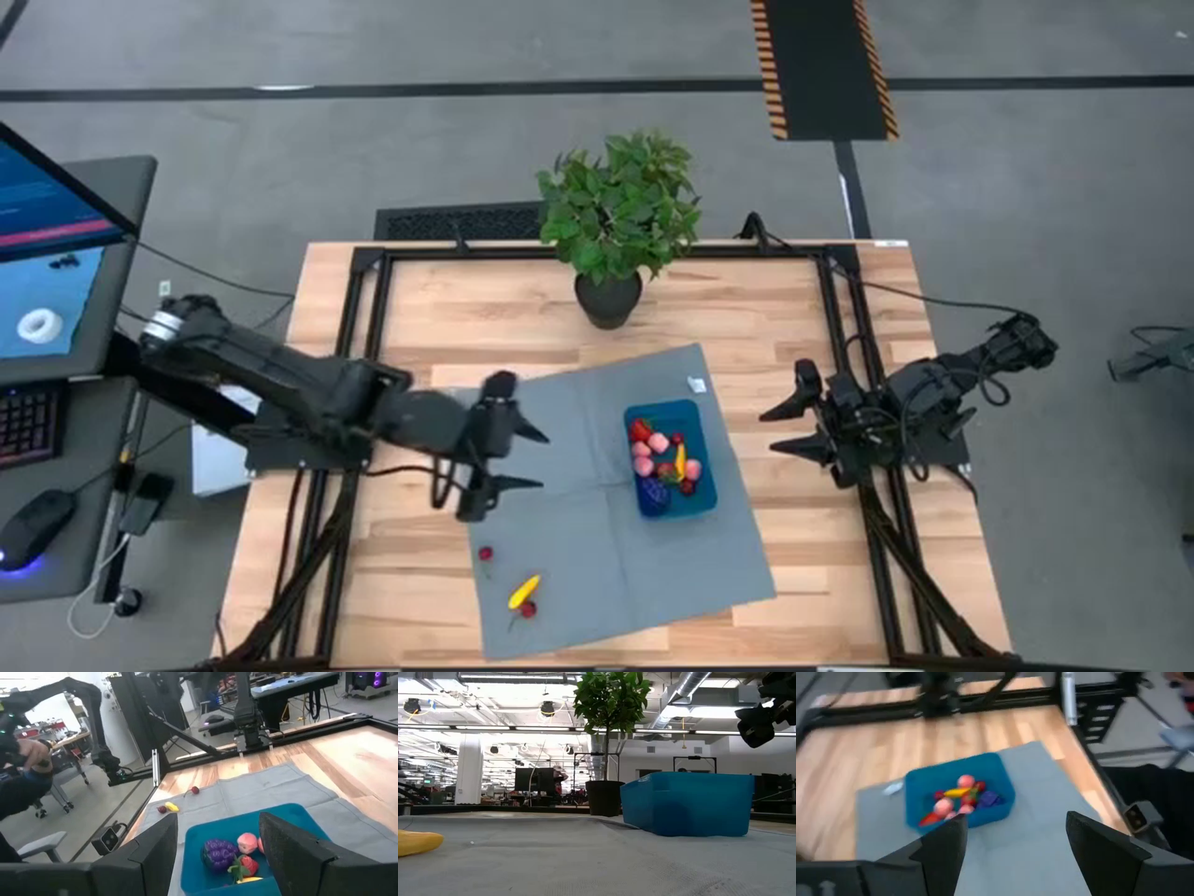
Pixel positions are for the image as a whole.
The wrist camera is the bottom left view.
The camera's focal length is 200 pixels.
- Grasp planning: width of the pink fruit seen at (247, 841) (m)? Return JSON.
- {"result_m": 0.031}
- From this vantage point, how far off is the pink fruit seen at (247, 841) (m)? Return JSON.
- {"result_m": 0.307}
